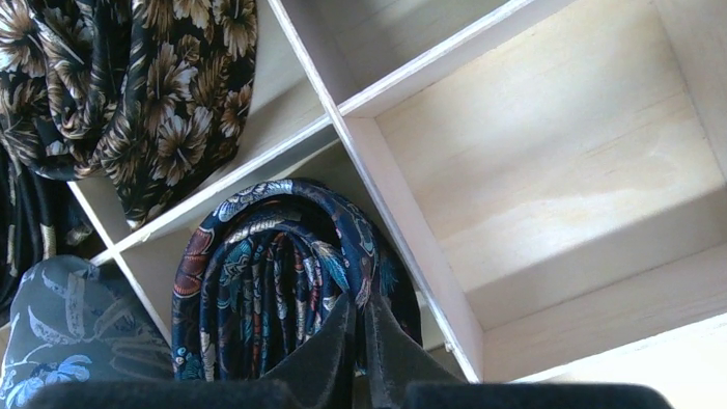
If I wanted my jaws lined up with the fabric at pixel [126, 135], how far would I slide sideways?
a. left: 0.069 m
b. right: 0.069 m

a. left: 0.069 m

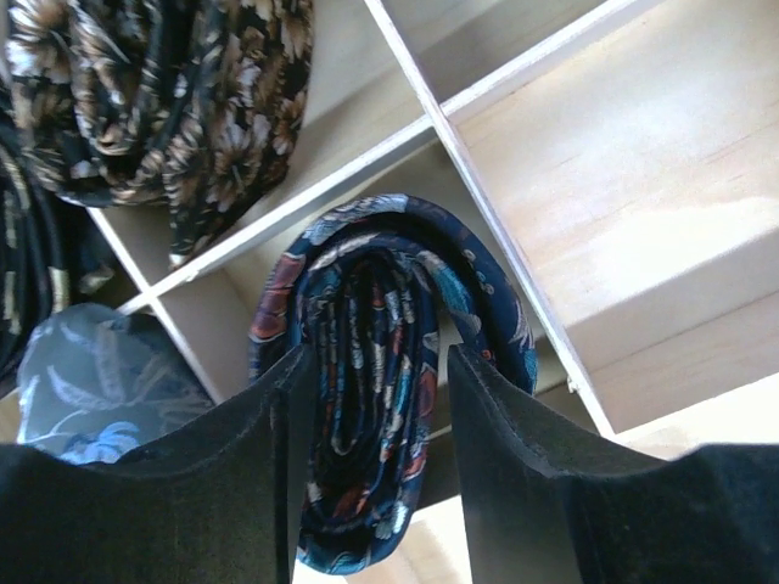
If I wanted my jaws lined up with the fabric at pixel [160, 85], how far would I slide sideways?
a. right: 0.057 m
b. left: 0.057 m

b. left: 0.057 m

